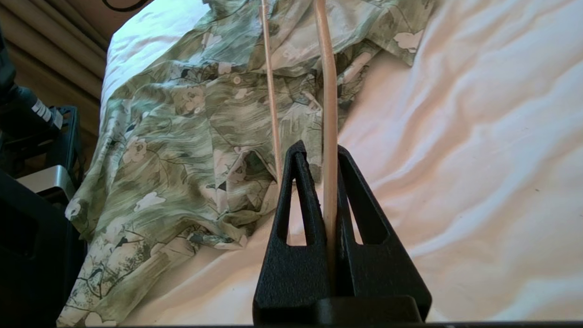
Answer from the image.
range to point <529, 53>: 28.6 centimeters
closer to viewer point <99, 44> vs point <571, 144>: point <571, 144>
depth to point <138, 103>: 56.0 centimeters
